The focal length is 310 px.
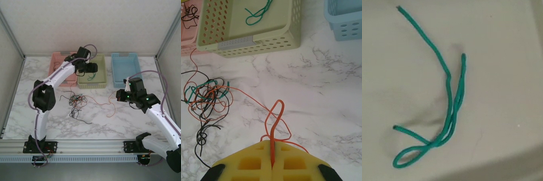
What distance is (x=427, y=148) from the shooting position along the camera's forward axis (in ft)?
0.703

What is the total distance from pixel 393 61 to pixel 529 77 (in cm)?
10.0

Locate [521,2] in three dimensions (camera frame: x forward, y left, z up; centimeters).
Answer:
(24.0, -5.3, 6.7)

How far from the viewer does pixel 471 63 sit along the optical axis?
0.749ft

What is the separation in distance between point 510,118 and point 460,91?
0.043m

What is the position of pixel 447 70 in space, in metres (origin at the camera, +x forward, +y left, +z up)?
(0.222, 0.003, 0.013)

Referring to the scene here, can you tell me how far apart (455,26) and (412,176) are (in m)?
0.108

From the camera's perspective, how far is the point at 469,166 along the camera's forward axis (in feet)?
0.725

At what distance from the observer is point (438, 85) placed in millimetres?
222

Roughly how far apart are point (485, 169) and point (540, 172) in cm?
4.5

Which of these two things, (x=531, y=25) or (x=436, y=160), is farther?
(x=531, y=25)

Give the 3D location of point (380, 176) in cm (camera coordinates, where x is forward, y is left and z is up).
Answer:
(20.9, 4.6, -5.6)

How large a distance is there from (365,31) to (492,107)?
10.0 centimetres

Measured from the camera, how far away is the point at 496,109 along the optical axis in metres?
0.229

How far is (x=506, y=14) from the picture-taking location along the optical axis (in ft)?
0.778

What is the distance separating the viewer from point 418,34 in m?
0.223

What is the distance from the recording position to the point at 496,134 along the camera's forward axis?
22.7 cm

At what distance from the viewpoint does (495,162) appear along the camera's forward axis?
225 mm

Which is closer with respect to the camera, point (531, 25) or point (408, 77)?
point (408, 77)

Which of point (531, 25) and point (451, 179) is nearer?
point (451, 179)

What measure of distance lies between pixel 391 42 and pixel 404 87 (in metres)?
0.031
